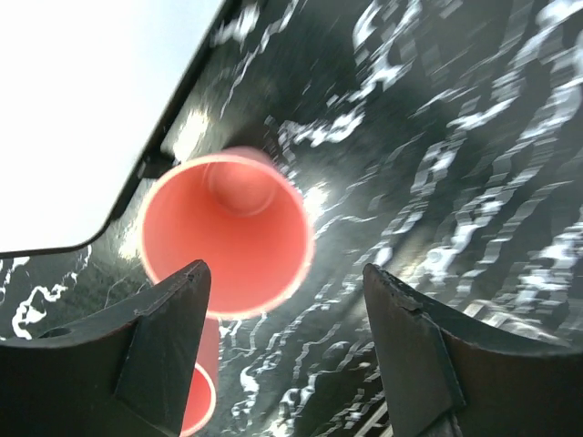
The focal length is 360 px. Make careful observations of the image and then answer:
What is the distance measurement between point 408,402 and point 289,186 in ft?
0.359

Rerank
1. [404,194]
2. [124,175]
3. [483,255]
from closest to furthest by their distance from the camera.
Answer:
1. [124,175]
2. [404,194]
3. [483,255]

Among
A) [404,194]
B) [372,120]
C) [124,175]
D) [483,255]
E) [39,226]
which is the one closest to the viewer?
[39,226]

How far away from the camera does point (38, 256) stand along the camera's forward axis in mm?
308

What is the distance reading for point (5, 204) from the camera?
0.205 metres

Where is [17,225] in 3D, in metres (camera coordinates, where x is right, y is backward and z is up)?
(-0.172, -0.219, -0.002)

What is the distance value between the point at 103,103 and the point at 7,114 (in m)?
0.050

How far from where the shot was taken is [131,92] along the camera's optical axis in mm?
223

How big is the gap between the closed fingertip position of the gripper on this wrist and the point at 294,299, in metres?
0.197

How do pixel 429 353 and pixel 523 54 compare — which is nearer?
pixel 429 353

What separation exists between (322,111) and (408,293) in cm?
20.8

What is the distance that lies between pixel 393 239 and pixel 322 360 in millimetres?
147

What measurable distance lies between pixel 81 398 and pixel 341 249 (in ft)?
0.904

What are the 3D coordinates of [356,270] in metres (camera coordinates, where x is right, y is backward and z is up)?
(0.059, -0.332, -0.046)

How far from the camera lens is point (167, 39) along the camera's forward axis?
21.8 cm

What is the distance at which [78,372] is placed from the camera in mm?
57

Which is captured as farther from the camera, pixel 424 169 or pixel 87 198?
pixel 424 169

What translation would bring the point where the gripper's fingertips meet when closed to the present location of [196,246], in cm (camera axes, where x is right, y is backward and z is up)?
(-6.0, -7.8, 0.4)

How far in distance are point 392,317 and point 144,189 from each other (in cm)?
24.7

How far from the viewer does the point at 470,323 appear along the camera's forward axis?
8.3 centimetres

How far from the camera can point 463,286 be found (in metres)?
0.345

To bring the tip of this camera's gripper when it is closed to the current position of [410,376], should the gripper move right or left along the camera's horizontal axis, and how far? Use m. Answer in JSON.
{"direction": "right", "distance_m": 0.033}

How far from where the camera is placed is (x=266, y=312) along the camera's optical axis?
341 millimetres

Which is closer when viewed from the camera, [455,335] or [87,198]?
[455,335]

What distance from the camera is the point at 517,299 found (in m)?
0.354

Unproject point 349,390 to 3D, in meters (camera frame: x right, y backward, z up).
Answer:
(0.061, -0.380, -0.181)

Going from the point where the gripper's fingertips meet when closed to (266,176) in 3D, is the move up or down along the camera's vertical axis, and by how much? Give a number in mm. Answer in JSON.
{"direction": "up", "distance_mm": 57}
